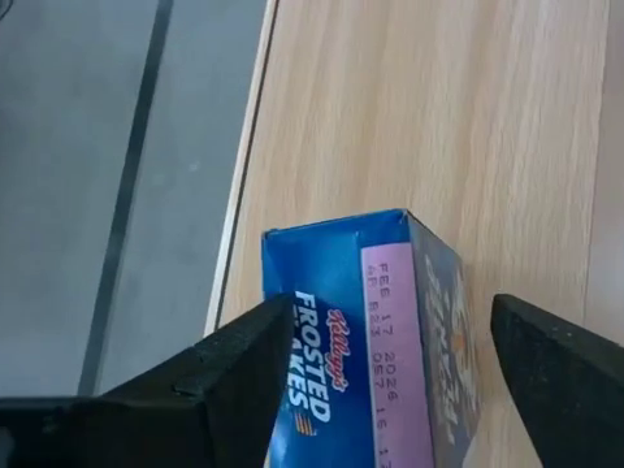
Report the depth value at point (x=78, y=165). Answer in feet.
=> around 5.6 ft
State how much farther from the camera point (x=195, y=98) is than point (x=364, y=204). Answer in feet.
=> around 4.2 ft
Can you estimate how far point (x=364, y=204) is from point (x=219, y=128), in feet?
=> around 4.2 ft
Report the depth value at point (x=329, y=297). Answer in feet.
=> around 0.3 ft
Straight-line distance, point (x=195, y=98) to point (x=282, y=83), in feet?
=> around 4.4 ft
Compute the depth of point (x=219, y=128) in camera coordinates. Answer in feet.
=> around 4.7 ft
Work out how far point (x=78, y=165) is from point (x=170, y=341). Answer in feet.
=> around 2.7 ft
